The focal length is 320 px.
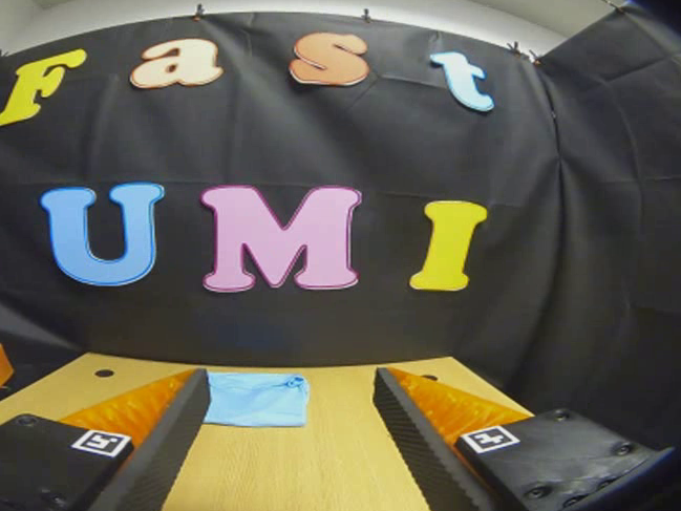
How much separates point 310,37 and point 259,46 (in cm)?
13.0

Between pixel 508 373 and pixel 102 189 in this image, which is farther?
pixel 508 373

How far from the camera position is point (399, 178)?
2.380 feet

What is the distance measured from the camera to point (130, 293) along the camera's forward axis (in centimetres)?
66.9

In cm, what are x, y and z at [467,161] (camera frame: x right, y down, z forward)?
(34.3, -27.5, 74.5)

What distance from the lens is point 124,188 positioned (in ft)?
1.959

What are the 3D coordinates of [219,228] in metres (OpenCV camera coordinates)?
(-0.265, -0.070, 0.669)

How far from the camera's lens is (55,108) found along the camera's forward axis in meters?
0.456

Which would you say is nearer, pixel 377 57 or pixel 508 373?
pixel 377 57

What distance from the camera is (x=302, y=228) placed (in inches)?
27.88

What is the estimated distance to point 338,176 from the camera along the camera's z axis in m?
0.695

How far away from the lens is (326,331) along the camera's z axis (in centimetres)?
80.0

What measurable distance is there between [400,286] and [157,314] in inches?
24.71

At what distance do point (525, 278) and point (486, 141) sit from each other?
47.4cm

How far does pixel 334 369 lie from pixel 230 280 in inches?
15.76

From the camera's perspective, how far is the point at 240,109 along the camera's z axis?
0.606 m

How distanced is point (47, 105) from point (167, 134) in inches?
16.34

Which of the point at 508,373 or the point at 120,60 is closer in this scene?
the point at 120,60

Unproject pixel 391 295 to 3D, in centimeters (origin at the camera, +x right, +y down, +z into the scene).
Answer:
(13.4, 11.5, 80.7)

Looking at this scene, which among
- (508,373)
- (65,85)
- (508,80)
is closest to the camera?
(65,85)

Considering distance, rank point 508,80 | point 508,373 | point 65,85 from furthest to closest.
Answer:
point 508,373 → point 508,80 → point 65,85

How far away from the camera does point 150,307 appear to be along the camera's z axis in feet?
2.264

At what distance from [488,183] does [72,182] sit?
109.8cm
